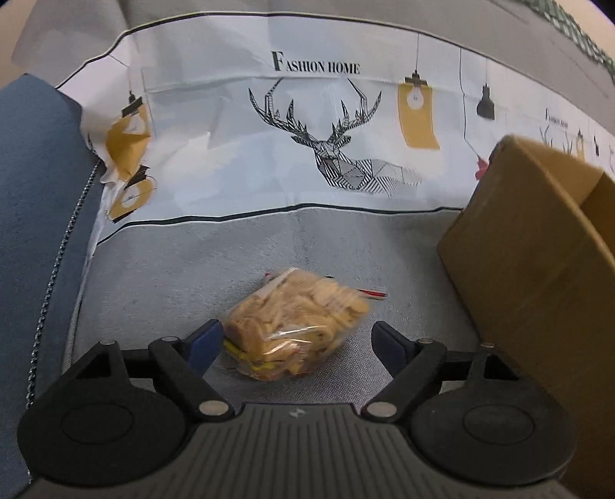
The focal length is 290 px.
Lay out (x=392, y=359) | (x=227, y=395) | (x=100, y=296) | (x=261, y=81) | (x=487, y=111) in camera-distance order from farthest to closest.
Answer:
(x=487, y=111), (x=261, y=81), (x=100, y=296), (x=227, y=395), (x=392, y=359)

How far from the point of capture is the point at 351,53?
318mm

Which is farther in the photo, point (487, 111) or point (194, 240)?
point (487, 111)

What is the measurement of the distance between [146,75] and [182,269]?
0.813ft

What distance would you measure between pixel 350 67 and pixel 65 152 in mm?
362

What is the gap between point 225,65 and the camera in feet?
0.919

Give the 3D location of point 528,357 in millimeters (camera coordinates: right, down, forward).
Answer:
(162, 71, 144)

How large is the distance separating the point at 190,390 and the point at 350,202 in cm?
23.9

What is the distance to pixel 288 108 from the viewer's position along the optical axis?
1.113 ft

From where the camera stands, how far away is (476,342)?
0.196 metres

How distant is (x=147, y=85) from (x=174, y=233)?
8.06 inches

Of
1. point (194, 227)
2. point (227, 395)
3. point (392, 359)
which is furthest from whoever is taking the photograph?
point (194, 227)

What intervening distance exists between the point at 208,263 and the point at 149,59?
0.262m

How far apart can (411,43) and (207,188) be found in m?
0.364

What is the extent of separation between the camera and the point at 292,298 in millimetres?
151

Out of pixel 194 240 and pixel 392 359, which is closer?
pixel 392 359

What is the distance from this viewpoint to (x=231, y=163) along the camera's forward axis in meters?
0.310

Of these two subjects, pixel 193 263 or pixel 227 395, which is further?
pixel 193 263

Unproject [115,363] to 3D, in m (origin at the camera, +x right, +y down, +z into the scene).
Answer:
(-0.058, 0.034, 0.073)

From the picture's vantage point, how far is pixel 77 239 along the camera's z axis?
0.207m

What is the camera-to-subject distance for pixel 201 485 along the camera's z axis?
0.037 m

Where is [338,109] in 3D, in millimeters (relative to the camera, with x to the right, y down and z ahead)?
(55, -205, 356)

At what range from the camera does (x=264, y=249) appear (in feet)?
0.748
